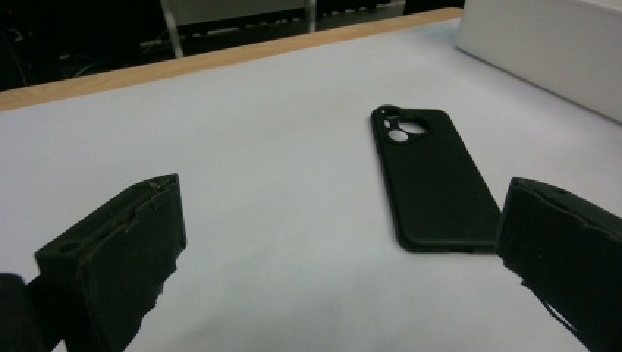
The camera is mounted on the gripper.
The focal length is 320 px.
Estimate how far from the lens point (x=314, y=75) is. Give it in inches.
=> 15.2 in
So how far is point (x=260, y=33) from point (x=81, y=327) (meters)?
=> 2.234 m
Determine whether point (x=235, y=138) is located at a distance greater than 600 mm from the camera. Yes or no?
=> No
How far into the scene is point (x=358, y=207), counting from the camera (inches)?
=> 9.3 in
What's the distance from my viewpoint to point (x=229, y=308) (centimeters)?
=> 18.0 cm
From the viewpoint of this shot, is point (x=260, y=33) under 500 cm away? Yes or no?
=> Yes
